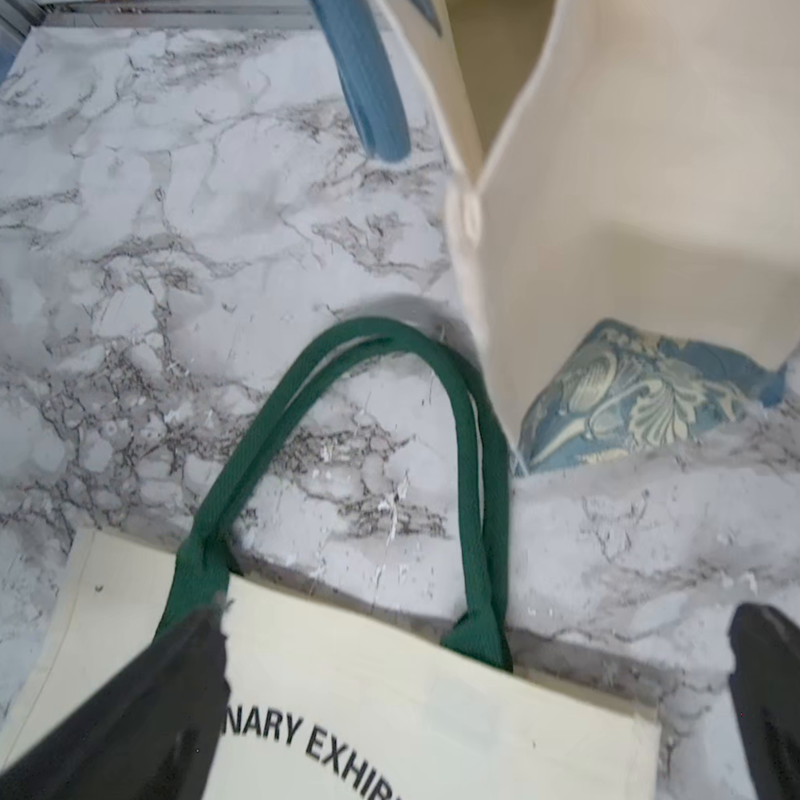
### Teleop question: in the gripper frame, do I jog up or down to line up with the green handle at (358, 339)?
down

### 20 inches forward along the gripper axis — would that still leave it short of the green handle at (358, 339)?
no

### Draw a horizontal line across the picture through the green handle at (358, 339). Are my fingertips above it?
no

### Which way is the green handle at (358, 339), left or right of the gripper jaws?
left

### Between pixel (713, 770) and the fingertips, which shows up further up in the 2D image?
the fingertips

